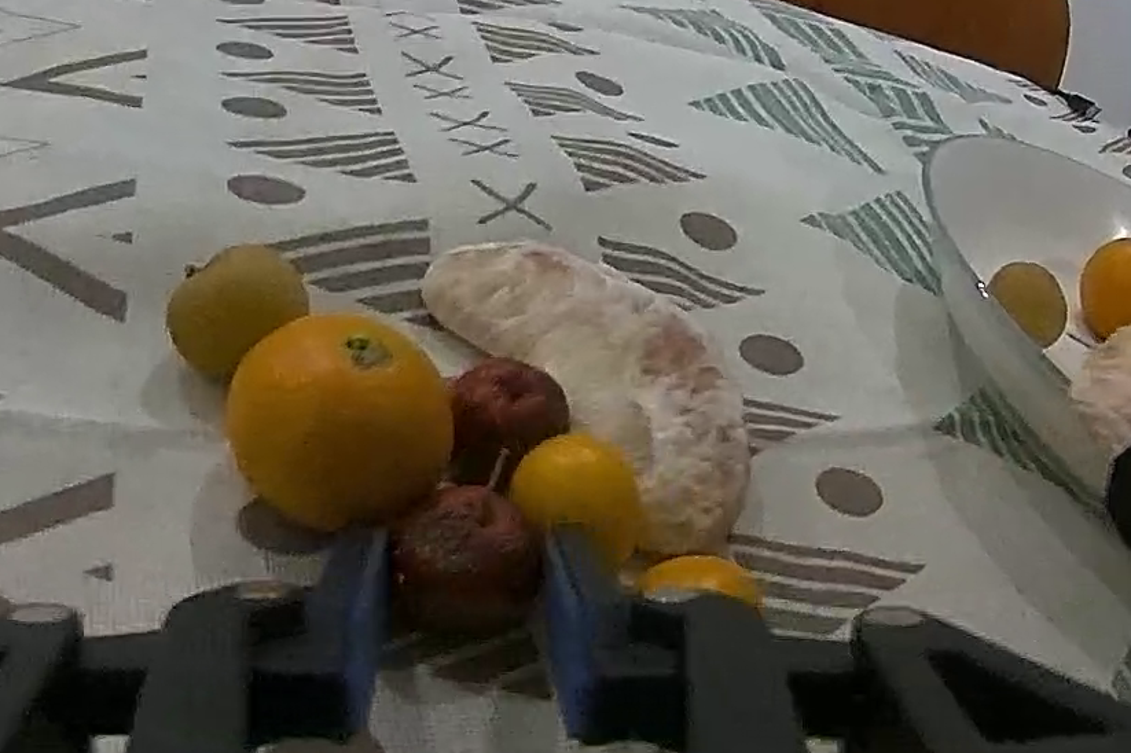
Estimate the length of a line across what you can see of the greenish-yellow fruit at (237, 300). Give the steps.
Real size ~ 2.8 cm
Edges: (177, 354), (285, 258)
Apparent size = sqrt((285 - 177)**2 + (354 - 258)**2) = 144 px
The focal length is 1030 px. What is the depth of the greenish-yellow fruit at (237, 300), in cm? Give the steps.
Distance = focal length * real size / apparent size = 1030 * 2.8 / 144 = 20.0 cm
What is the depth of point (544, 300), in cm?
22.4
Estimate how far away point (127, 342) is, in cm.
19.8
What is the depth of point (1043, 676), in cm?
7.9
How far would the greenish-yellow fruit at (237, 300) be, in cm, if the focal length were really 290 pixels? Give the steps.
Distance = focal length * real size / apparent size = 290 * 2.8 / 144 = 5.6 cm
